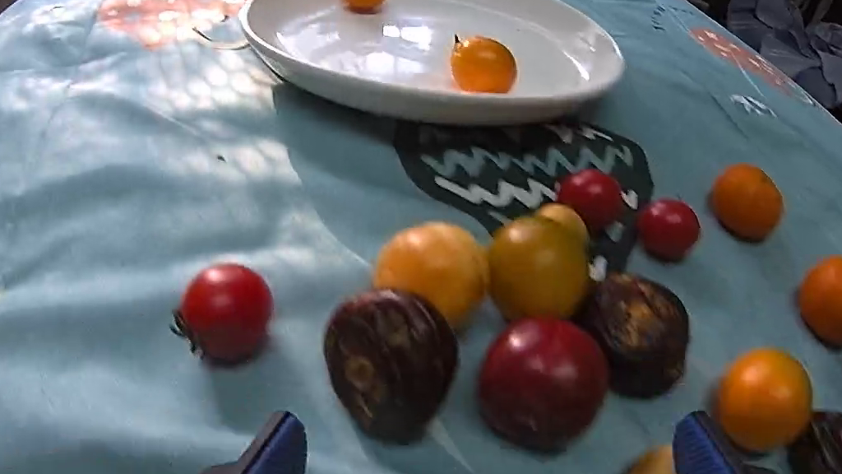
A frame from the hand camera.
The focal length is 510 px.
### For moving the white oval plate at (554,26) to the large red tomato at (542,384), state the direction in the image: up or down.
Down.

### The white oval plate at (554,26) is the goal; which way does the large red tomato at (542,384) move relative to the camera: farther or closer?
Farther.

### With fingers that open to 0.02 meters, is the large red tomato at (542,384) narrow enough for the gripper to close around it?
No.

